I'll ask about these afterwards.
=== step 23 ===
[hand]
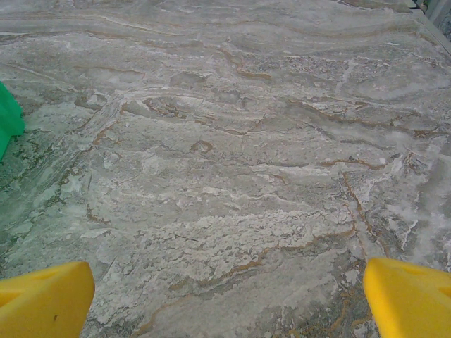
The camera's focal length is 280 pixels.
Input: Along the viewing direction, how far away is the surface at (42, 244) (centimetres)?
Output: About 15.2 centimeters
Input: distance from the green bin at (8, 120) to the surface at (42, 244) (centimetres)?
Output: About 9.8 centimeters
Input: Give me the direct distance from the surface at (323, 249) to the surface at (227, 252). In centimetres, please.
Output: About 5.2 centimeters
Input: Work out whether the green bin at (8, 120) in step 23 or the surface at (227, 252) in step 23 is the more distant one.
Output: The green bin at (8, 120) in step 23
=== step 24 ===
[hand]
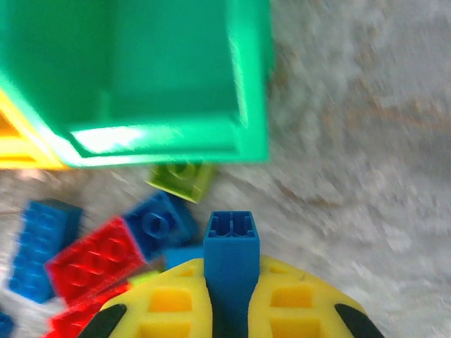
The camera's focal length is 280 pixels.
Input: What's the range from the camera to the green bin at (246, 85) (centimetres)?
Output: About 10.8 centimeters
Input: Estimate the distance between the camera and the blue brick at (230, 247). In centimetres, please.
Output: About 7.7 centimeters
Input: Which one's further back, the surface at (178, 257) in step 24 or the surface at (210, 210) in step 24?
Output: The surface at (210, 210) in step 24
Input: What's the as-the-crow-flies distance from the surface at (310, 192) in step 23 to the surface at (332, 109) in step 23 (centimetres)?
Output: About 8.2 centimeters
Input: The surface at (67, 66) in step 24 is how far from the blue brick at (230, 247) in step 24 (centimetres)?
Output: About 14.2 centimeters
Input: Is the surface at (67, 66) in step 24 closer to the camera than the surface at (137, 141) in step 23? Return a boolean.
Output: True
